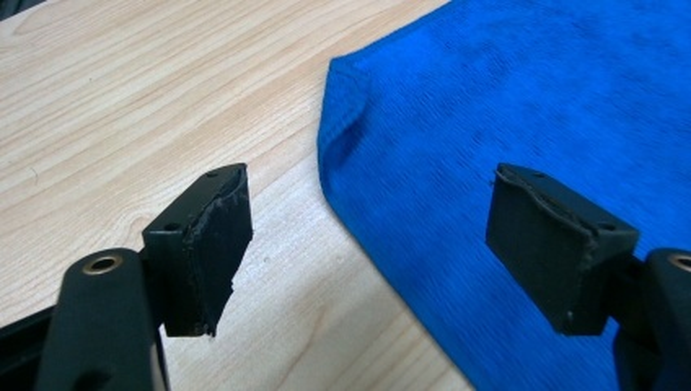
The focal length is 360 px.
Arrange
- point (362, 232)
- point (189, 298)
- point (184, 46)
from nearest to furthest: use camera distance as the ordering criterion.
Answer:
point (189, 298) < point (362, 232) < point (184, 46)

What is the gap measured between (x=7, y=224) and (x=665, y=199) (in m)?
0.273

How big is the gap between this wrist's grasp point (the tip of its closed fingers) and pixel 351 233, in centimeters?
3.4

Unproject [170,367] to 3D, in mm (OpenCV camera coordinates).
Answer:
(-62, 60, 124)

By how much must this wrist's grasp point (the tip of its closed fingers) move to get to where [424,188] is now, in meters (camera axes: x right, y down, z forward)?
(0.023, -0.005, 0.037)

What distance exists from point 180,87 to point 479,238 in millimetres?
159

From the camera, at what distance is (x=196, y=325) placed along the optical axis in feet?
0.244

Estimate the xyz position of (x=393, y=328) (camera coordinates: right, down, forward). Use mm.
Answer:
(17, 47, 127)

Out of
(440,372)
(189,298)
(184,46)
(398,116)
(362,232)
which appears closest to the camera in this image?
(189,298)

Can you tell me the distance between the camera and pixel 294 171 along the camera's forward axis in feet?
0.509

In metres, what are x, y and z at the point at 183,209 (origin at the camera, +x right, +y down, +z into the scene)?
(-0.036, 0.003, 0.078)

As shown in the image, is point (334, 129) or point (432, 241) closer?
point (432, 241)

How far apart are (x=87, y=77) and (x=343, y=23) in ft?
0.453

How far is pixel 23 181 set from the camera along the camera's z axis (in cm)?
15.9

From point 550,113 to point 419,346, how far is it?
0.119 m

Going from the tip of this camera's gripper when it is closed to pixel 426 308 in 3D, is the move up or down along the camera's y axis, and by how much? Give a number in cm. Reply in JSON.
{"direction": "down", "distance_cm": 3.9}

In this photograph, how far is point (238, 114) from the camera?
0.169 meters

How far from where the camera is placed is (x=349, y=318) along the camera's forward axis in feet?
0.422

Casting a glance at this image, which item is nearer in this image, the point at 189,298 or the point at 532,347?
the point at 189,298

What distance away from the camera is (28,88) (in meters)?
0.182

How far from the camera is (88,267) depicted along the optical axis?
6.8 centimetres

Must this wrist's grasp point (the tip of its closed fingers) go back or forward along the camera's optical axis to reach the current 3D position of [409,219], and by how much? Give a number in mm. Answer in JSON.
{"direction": "forward", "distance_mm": 31}

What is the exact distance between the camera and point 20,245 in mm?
146

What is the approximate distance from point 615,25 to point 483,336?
0.569 feet

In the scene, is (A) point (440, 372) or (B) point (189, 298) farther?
(A) point (440, 372)

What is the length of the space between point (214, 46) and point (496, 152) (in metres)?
0.154

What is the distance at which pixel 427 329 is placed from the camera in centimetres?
12.6
